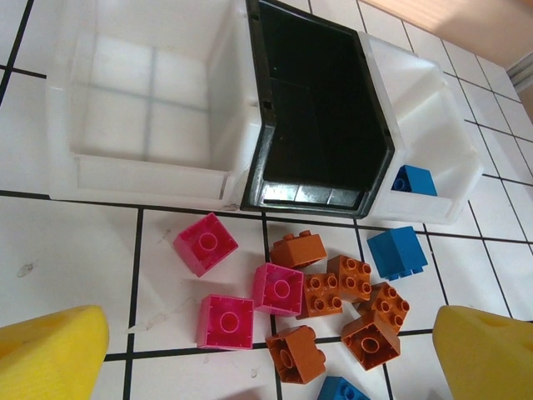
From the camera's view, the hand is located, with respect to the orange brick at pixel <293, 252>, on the left.
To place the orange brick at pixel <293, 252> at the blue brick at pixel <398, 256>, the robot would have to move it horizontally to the right in the image.
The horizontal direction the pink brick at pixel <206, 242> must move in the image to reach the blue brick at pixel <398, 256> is right.
